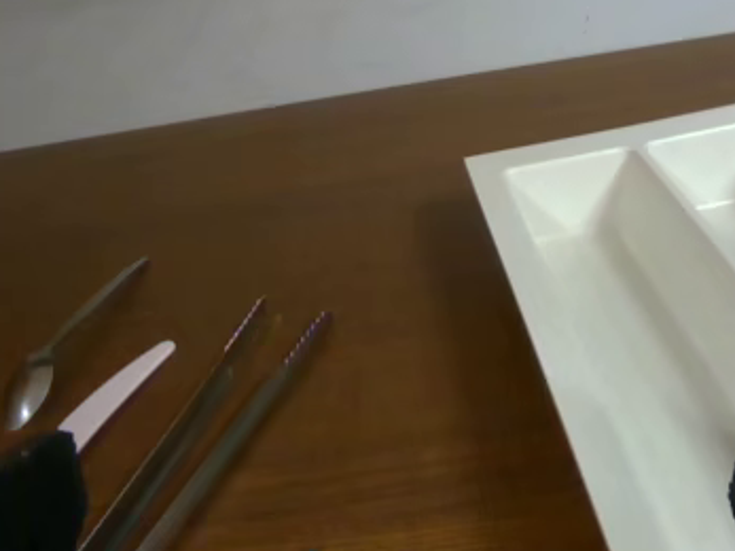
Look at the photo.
Prompt: Measured horizontally, which side edge of the photo is a longer distance from the metal utensil at x=32, y=380: left or right? Return JSON.
Response: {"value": "right"}

Prompt: Which way should the metal utensil at x=32, y=380 slide to reach the nearer side edge of the photo, left or right? Return JSON.
Response: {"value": "left"}

